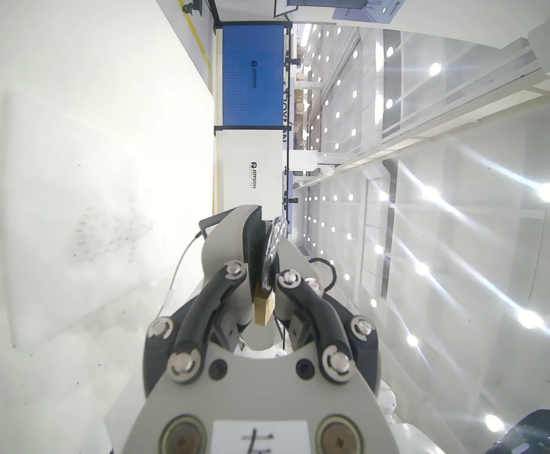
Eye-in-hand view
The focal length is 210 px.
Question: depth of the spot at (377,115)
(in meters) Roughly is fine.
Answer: Approx. 6.10 m

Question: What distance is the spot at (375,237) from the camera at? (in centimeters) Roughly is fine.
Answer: Approx. 681 cm

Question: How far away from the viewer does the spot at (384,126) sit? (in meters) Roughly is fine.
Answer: Approx. 6.11 m

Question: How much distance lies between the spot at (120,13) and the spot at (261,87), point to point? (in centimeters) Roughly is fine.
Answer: Approx. 319 cm

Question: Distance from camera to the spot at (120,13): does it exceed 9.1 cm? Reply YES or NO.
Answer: YES

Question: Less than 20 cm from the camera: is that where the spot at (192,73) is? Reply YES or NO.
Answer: NO

